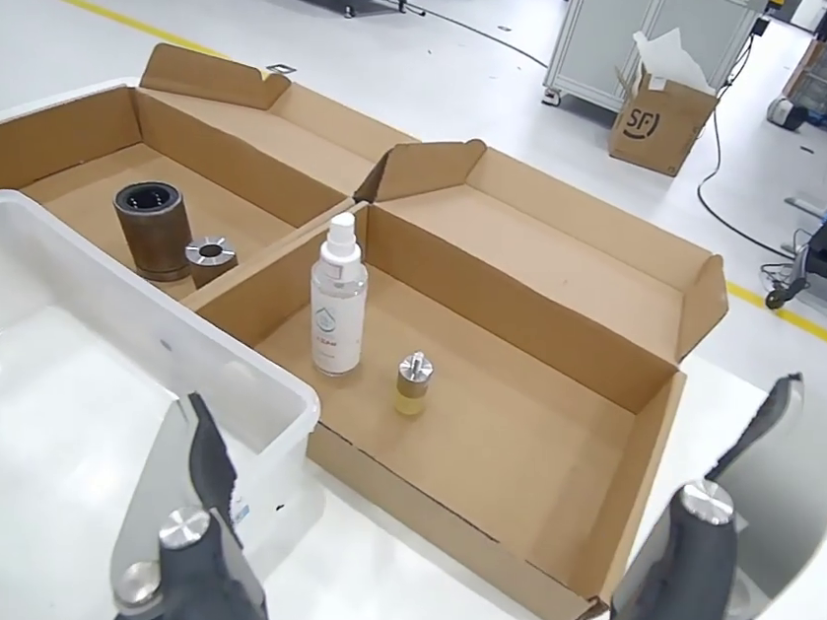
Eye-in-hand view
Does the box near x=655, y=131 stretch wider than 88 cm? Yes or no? No.
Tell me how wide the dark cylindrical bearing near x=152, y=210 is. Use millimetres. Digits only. 49
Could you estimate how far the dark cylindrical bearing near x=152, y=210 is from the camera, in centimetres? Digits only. 36.9
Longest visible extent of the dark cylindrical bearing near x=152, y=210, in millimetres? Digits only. 84
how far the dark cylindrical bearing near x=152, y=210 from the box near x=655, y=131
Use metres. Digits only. 2.305
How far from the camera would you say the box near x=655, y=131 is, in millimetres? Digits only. 2140
